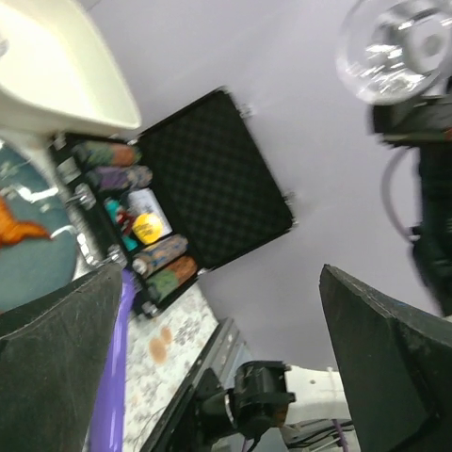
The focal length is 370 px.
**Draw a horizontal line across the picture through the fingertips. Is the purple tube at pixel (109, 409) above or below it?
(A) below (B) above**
(A) below

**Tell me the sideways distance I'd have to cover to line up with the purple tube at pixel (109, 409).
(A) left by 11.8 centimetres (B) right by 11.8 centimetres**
(A) left by 11.8 centimetres

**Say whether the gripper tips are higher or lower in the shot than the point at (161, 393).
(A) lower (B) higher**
(B) higher

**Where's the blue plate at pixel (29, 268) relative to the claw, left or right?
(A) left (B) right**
(A) left

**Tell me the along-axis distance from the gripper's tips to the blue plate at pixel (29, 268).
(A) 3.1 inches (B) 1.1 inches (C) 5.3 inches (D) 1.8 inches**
(C) 5.3 inches

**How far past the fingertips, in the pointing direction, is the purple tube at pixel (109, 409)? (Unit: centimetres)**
1.7 centimetres

